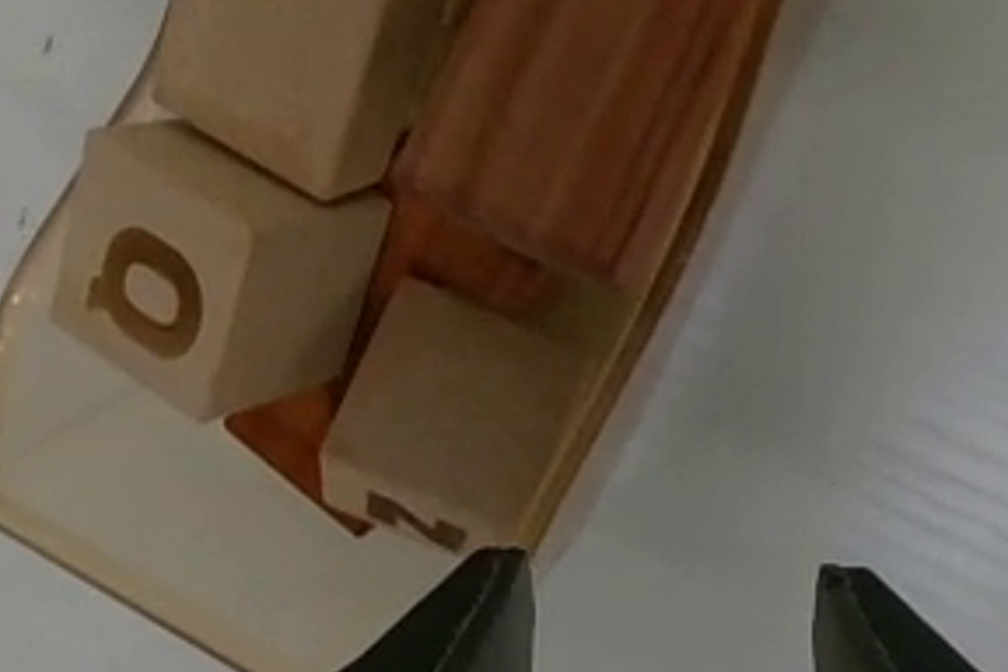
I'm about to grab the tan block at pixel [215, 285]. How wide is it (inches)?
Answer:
It's about 1.5 in across.
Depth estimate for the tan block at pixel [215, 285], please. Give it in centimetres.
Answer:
Around 17.1 cm.
